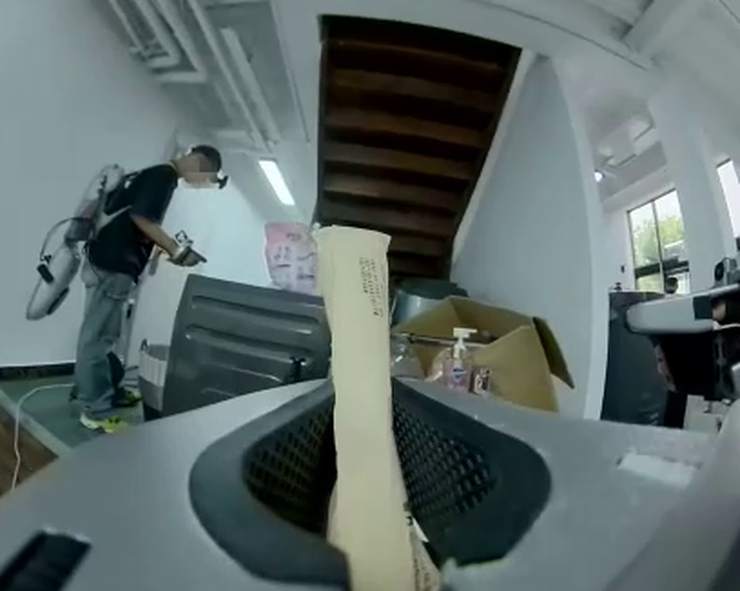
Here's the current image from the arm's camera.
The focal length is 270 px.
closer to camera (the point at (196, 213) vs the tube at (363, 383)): tube at (363, 383)
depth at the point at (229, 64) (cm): 140
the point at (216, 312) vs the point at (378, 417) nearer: point at (378, 417)
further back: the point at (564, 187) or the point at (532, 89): point at (532, 89)
